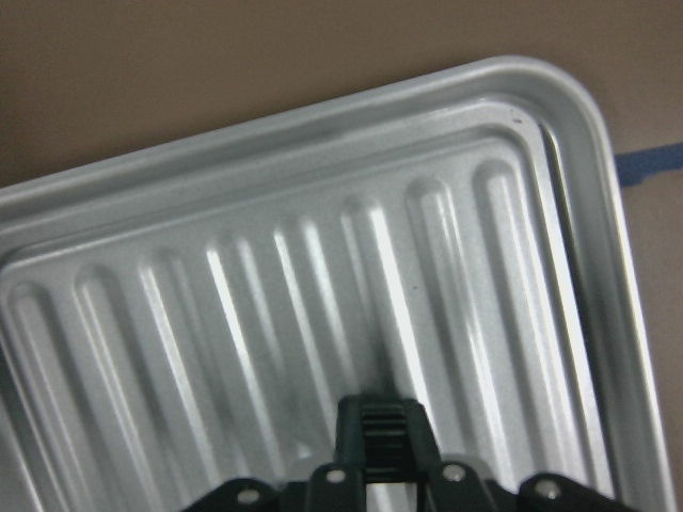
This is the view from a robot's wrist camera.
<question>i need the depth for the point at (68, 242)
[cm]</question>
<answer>14.7 centimetres</answer>
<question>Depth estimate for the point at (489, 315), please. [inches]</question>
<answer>6.0 inches</answer>
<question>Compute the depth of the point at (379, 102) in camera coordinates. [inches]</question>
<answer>5.6 inches</answer>
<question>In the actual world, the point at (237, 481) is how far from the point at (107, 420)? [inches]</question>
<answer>2.7 inches</answer>
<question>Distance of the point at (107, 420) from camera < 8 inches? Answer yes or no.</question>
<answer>Yes</answer>
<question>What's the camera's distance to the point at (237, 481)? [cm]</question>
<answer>10.8 centimetres</answer>
